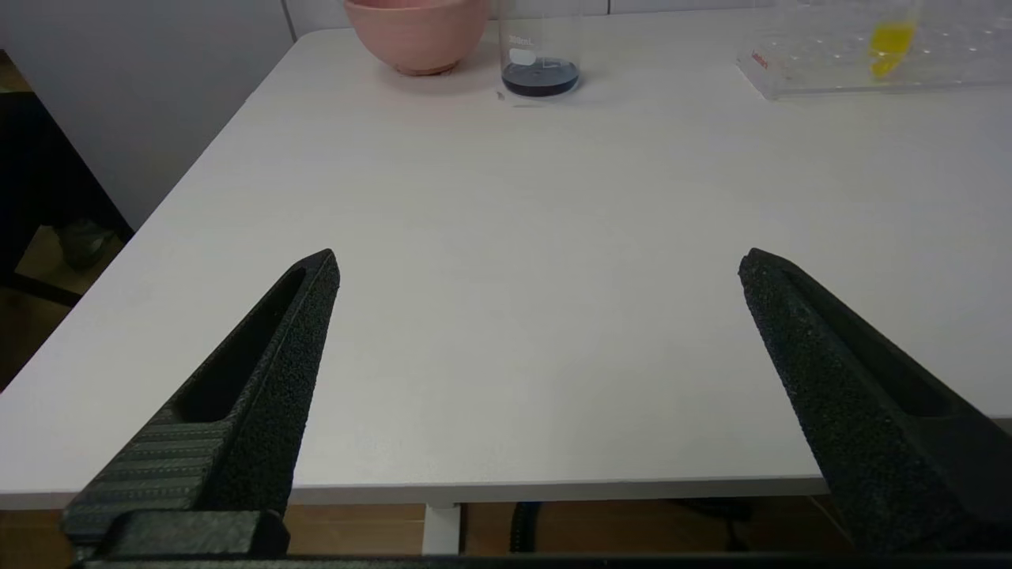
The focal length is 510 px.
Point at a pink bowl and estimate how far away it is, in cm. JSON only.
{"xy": [420, 34], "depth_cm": 46.3}
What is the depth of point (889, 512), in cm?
7.2
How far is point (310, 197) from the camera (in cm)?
37.4
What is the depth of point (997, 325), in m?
0.26
